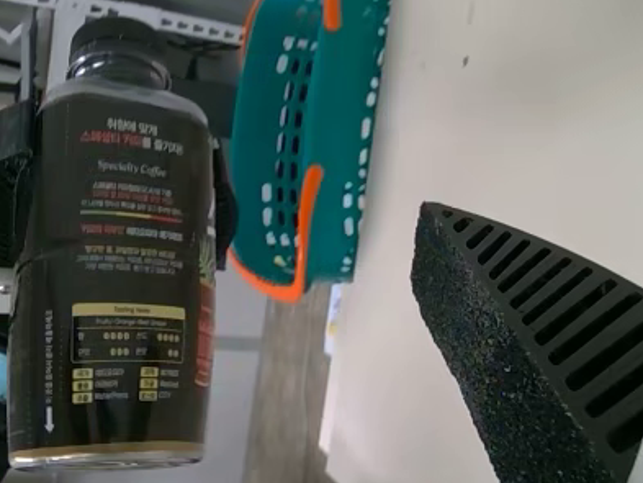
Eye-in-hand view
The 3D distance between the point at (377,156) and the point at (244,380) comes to 261.3 cm.
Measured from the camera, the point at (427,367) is 50.4 cm away.
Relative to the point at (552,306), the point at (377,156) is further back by 51.8 cm.
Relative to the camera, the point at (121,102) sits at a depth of 19.6 cm.
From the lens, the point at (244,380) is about 307.5 cm away.
